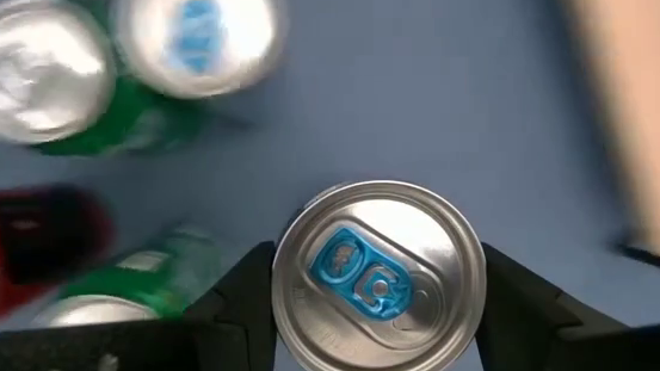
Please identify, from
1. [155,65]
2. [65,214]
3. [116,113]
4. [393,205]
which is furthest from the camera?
[65,214]

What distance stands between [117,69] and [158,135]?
5.5 centimetres

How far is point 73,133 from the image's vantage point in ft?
0.473

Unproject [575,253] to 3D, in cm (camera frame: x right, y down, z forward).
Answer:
(18.2, 5.0, 28.0)

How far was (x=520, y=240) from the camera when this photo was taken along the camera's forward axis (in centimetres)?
27.7

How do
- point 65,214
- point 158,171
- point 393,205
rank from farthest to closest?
point 158,171, point 65,214, point 393,205

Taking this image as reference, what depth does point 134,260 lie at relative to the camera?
0.181 metres

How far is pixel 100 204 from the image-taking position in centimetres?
26.0

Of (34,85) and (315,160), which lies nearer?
(34,85)

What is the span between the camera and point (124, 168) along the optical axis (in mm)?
260

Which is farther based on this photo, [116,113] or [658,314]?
[658,314]

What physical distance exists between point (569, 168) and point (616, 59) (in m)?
0.078

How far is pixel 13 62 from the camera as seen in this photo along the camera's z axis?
13.3cm

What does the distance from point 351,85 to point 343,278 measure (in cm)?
19.6

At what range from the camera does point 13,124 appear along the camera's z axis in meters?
0.135

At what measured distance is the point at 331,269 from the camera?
93 mm

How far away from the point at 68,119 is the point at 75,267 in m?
0.128

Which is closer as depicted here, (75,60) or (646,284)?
(75,60)

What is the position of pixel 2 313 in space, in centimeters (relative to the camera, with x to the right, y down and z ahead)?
(-14.7, 5.8, 17.6)

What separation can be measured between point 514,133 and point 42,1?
0.884 ft

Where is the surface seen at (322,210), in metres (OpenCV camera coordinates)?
(-0.002, 0.006, 0.093)

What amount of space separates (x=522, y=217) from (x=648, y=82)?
11.4cm

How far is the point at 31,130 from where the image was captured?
137mm
